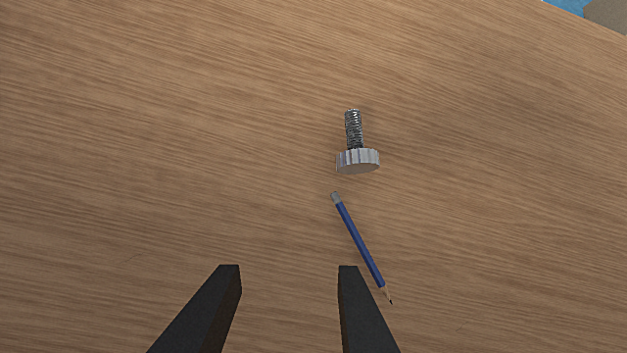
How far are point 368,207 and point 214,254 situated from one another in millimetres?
141

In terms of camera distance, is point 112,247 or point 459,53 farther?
point 459,53

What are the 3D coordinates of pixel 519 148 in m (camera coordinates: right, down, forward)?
(0.242, -0.033, 0.288)

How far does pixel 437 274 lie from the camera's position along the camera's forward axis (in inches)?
9.04

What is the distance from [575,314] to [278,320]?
298 millimetres

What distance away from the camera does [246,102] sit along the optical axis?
0.23 metres

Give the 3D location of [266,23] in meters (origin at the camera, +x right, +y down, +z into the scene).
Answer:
(-0.050, -0.164, 0.262)

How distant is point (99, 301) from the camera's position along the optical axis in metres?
0.17

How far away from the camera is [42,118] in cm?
19.7

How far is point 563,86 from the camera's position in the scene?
33.1 cm

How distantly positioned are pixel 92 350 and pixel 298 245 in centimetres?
15.6

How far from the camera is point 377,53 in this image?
0.28 meters

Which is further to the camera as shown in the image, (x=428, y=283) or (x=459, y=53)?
(x=459, y=53)

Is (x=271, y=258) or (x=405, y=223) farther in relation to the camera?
(x=405, y=223)

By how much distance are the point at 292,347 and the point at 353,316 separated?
6.16 inches

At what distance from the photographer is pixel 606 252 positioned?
27.5 cm

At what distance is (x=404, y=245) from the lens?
23.0 centimetres
